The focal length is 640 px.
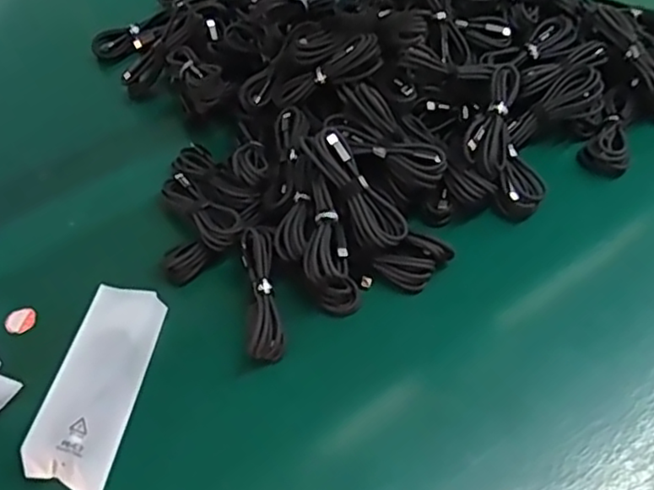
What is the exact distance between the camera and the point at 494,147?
0.563m

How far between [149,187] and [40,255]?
4.80 inches

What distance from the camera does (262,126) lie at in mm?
624

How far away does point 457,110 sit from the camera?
61.8cm

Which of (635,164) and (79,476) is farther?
(635,164)

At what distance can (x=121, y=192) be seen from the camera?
2.012 feet

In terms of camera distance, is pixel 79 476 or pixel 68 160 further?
pixel 68 160

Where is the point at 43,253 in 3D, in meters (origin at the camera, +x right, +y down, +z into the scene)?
(-0.252, 0.007, 0.557)

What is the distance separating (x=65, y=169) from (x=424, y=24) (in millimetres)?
372

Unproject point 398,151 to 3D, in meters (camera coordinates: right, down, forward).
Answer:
(0.060, -0.079, 0.547)

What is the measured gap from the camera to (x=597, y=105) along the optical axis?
0.630 metres

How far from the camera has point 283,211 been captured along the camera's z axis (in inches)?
21.31

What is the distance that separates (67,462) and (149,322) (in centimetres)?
12.1

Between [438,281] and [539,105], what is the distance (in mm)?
203

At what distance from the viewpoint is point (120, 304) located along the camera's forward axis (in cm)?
48.9

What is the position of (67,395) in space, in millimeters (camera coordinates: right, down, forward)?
(-180, 104, 433)

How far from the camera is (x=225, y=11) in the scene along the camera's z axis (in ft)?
2.332

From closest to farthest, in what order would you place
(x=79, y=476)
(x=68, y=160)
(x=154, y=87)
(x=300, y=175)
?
1. (x=79, y=476)
2. (x=300, y=175)
3. (x=68, y=160)
4. (x=154, y=87)

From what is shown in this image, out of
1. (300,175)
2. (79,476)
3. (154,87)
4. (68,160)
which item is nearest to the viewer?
(79,476)

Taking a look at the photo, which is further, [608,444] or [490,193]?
[490,193]

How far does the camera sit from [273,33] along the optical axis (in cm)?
64.4

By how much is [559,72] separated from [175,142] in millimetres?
380

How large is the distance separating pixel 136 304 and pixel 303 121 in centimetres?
22.4
